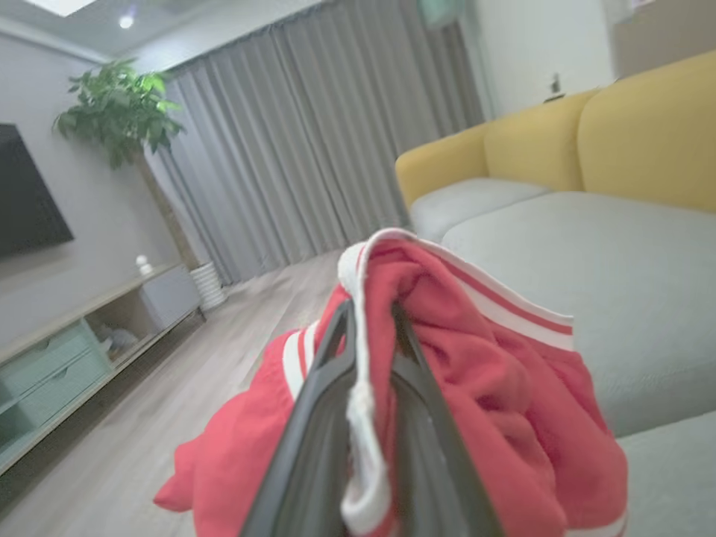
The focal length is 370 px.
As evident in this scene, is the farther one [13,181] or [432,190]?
[432,190]

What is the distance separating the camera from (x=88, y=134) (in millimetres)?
2672

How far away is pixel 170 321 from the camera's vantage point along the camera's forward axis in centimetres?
246.5

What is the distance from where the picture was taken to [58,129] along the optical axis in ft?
8.24

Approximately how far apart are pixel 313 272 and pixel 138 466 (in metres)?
2.06

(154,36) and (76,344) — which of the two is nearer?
(76,344)

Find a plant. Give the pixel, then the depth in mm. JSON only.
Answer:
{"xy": [115, 105], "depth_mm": 2612}

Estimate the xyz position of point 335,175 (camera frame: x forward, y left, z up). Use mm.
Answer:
(3658, 216, 921)

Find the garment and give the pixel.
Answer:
[503, 380]

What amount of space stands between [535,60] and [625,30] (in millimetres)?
817

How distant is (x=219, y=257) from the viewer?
3.92 metres

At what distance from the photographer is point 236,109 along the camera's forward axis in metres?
3.52

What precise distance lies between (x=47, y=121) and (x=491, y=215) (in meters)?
2.91

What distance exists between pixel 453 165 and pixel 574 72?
99.0 centimetres

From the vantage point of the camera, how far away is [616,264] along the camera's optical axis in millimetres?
684

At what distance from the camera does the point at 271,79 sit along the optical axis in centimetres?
343.2

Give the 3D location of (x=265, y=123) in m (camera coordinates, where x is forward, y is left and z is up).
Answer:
(3.550, 0.886, 1.389)

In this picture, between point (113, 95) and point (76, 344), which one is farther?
point (113, 95)

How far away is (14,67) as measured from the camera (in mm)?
2299
